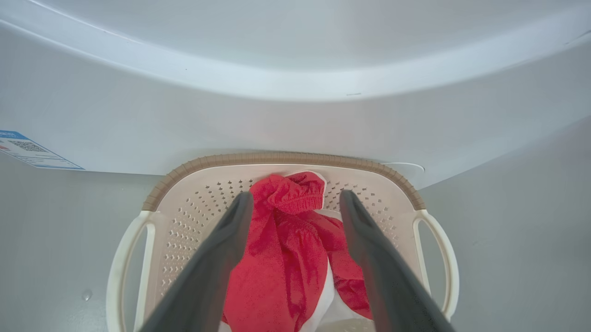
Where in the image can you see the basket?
(286,159)

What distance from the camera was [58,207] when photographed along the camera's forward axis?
11.77 inches

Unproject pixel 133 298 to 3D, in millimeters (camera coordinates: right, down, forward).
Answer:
(-188, 138, 249)

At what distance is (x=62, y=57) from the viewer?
146 mm

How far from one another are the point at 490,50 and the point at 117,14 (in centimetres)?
25.5

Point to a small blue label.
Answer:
(32, 151)

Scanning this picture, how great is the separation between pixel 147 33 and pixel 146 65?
0.83 inches

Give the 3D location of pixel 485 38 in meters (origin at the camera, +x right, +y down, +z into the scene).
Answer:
(0.128, -0.096, 0.148)

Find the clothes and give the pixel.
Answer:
(277, 268)

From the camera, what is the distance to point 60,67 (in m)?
0.153

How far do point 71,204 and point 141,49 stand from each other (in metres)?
0.289

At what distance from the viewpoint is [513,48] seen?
0.152 m

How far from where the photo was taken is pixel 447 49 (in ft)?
0.510

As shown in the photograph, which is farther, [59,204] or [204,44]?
[59,204]

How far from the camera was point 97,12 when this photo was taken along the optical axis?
0.135 meters

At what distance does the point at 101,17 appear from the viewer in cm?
13.7

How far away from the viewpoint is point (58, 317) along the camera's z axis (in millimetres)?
266

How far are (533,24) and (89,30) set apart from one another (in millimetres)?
290
